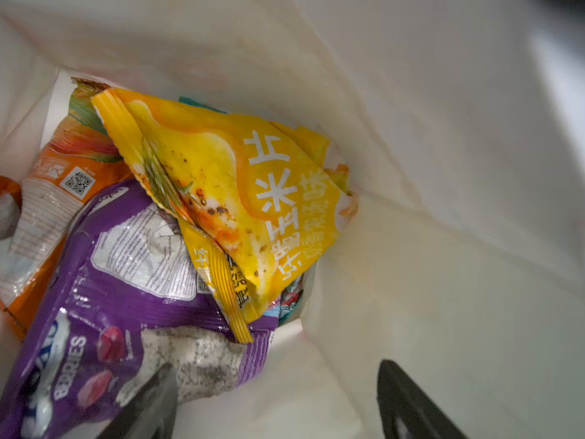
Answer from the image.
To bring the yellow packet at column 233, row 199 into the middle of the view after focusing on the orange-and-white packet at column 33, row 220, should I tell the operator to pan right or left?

right

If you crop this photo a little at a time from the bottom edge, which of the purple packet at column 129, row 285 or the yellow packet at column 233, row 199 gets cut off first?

the purple packet

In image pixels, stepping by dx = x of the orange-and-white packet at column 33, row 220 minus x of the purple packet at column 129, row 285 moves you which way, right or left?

left

